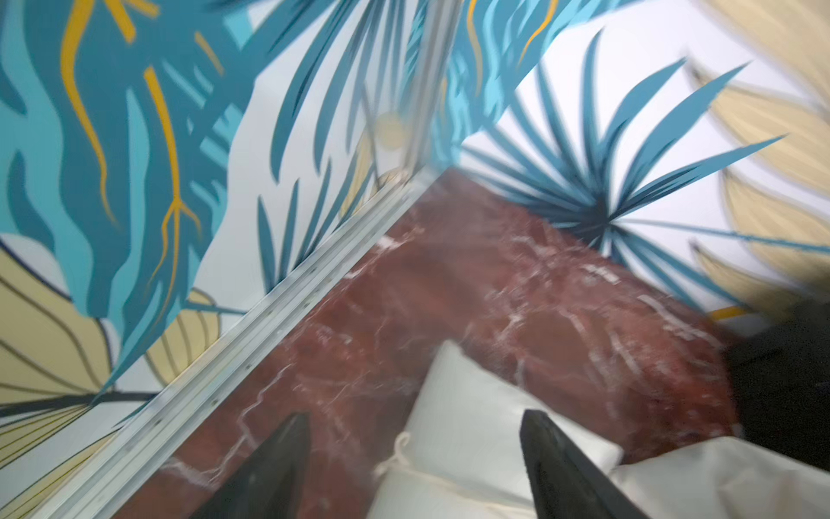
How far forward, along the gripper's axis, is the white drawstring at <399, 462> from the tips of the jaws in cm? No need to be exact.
5
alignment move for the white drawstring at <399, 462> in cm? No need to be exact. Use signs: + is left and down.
(+1, +11)
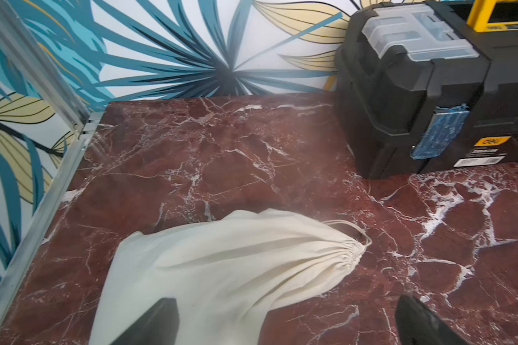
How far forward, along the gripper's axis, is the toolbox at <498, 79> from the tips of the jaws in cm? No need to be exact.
23
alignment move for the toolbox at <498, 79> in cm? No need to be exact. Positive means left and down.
(-24, -5)
